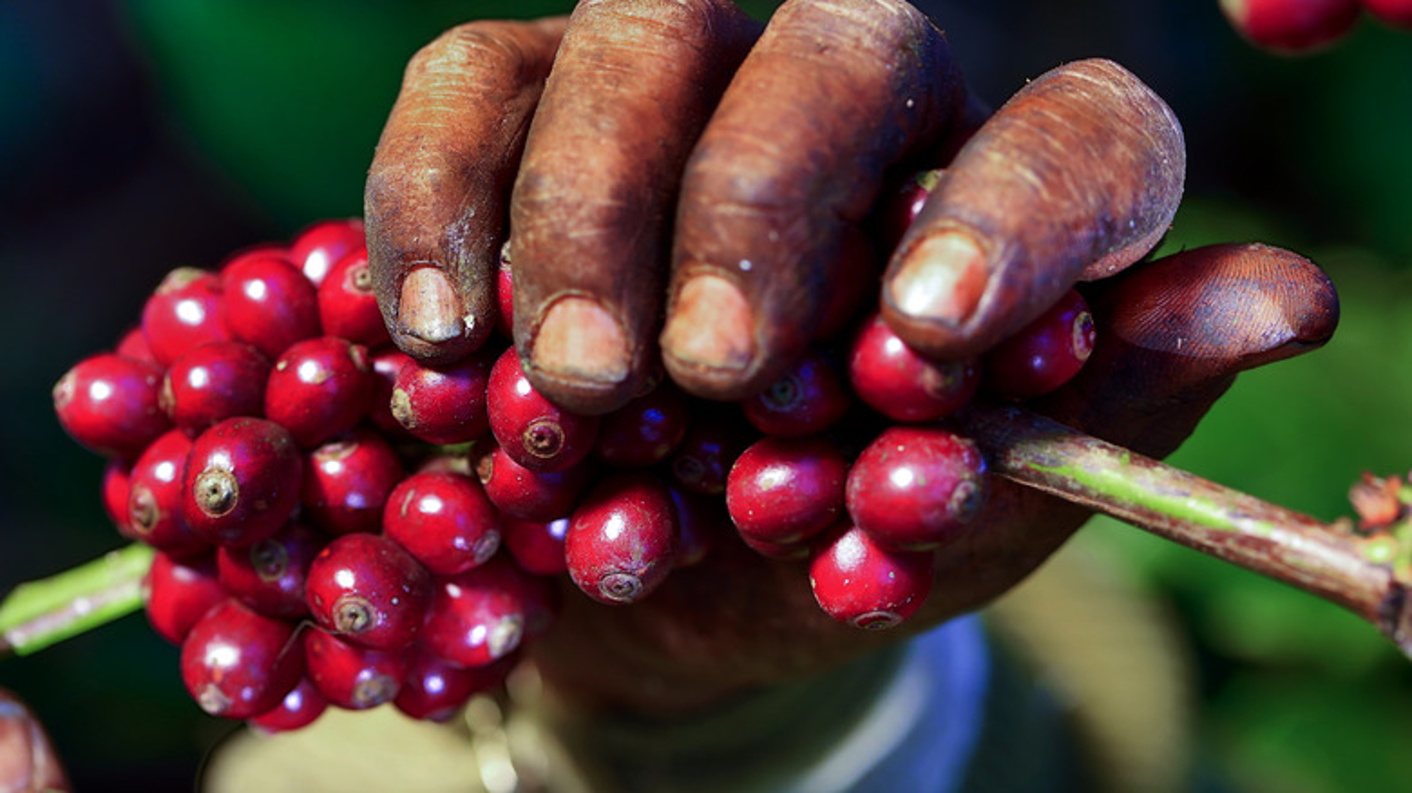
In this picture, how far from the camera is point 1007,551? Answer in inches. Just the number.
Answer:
8
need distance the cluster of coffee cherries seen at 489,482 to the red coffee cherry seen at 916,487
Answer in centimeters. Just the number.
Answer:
5
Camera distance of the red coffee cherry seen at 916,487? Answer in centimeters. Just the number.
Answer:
15
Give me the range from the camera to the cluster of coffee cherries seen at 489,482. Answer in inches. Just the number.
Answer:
7
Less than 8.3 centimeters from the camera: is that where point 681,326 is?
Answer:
No.
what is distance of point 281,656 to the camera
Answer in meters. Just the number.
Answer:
0.18
